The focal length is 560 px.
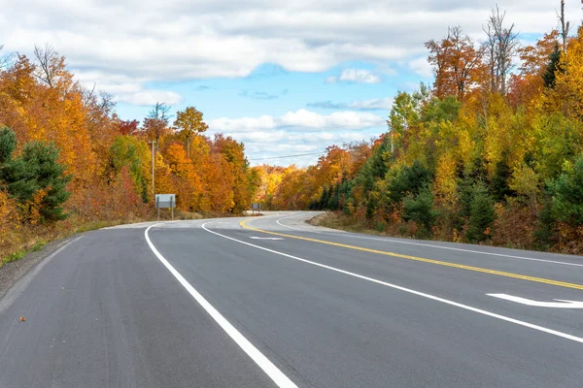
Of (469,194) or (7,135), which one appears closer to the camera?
(7,135)

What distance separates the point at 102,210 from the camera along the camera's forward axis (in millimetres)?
51656

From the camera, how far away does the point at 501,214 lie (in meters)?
28.3

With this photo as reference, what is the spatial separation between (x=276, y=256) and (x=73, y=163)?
36.3m

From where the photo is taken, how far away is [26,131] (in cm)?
3650

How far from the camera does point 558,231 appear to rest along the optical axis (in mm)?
22062

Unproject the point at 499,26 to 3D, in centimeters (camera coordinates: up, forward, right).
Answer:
(1378, 4622, 1713)

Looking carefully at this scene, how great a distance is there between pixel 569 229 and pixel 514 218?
6266mm

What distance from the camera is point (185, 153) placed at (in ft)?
251

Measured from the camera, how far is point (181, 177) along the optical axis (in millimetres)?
73000

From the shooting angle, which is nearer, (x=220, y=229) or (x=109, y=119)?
(x=220, y=229)

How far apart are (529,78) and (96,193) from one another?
39365 millimetres

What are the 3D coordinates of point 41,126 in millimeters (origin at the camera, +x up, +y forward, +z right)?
(4890, 40719, -18116)

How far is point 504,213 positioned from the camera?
93.1ft

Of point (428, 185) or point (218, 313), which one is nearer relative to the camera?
point (218, 313)

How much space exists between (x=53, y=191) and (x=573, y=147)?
26556mm

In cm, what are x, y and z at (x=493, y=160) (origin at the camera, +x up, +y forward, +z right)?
(192, 3216, 1153)

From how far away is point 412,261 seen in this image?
1467 centimetres

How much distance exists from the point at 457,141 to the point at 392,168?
9.28m

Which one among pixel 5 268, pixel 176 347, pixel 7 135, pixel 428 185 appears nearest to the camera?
pixel 176 347

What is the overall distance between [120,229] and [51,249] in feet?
48.0

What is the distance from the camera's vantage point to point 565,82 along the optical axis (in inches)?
942

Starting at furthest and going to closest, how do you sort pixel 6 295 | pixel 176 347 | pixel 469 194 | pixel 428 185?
pixel 428 185 → pixel 469 194 → pixel 6 295 → pixel 176 347
